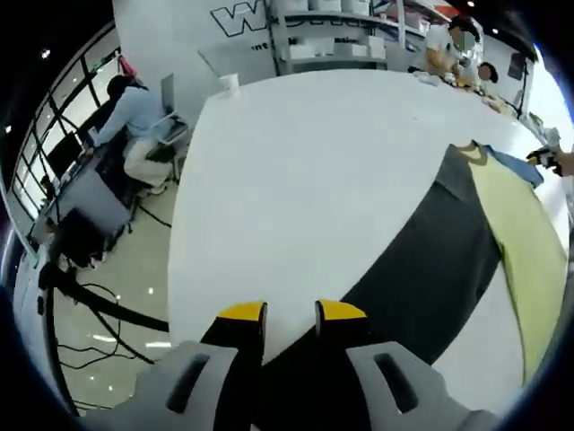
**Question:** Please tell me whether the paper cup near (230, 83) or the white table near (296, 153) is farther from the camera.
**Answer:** That's the paper cup.

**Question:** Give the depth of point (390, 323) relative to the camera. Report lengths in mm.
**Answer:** Roughly 122 mm from the viewpoint.

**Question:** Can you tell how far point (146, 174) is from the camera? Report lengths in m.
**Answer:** Looks like 1.288 m.

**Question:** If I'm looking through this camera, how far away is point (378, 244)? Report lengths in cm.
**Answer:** Its depth is about 17.2 cm.

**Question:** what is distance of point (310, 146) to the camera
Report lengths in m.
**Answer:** 0.282 m or so.

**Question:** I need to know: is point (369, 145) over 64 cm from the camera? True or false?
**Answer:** false

